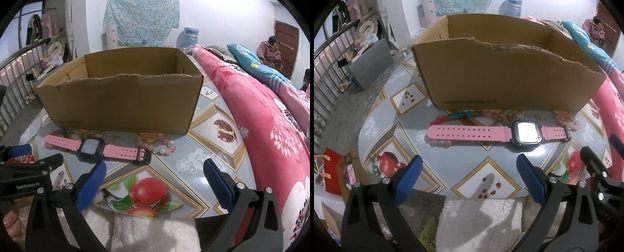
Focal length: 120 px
Of pixel (116, 41) and pixel (199, 49), the more distant from the viewpoint is pixel (116, 41).
The depth of pixel (168, 148) is nineteen centimetres.
The distance between the lens and pixel (112, 64) is thirty-three centimetres.
The real-world distance between pixel (183, 181) and pixel (199, 49) is approximately eighty-seven centimetres.
Between pixel (189, 72) and pixel (183, 181), the one more in the foreground is pixel (183, 181).
The camera depth at pixel (61, 105) is seventeen centimetres.
